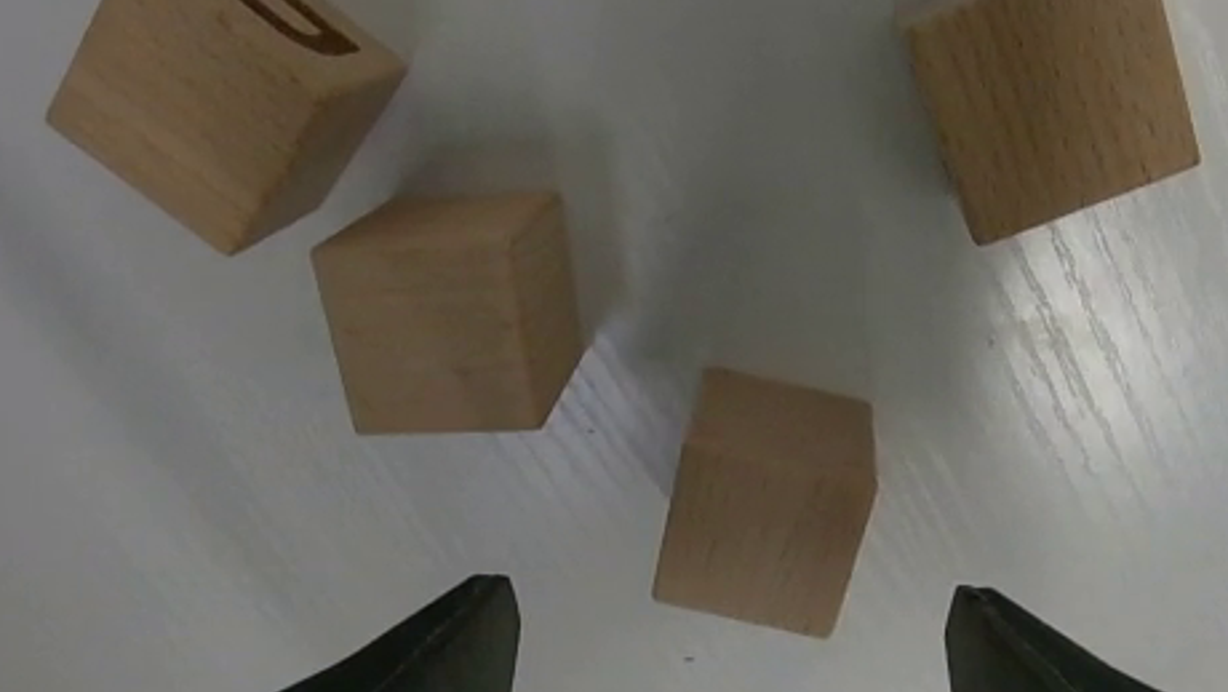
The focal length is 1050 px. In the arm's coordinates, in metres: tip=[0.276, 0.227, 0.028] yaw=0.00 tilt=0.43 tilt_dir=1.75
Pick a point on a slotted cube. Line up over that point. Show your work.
Slotted cube: pixel (225, 54)
Going straight down, the gripper lands at: (732, 552)
Gap right in the image: about -0.065 m
Gap up in the image: about 0.073 m
Image right, in the arm's axes = (cos(yaw), sin(yaw)) = (cos(0.00), sin(0.00)) = (1.000, 0.000)
Image up, in the arm's axes = (-sin(yaw), cos(yaw)) = (0.000, 1.000)
Move = gap right * image right + gap up * image up = -0.065 * (1.000, 0.000) + 0.073 * (0.000, 1.000) = (-0.065, 0.073) m
Goal = tip + move = (0.276, 0.227) + (-0.065, 0.073) = (0.211, 0.300) m
Distance to move = sqrt((-0.065)^2 + 0.073^2) = 0.098 m
Lined up already (within 0.02 m)? 0.098 >= 0.02, so no
